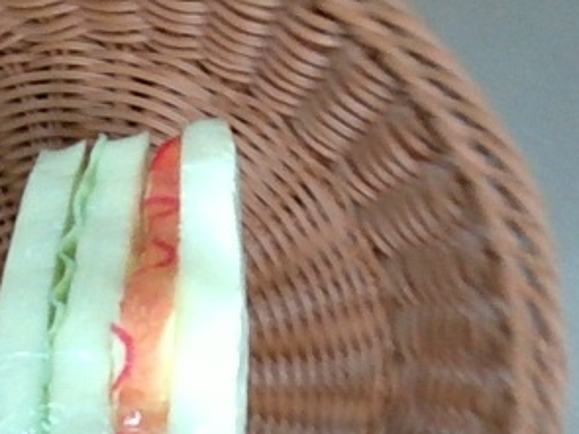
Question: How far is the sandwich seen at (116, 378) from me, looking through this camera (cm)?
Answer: 13.3 centimeters

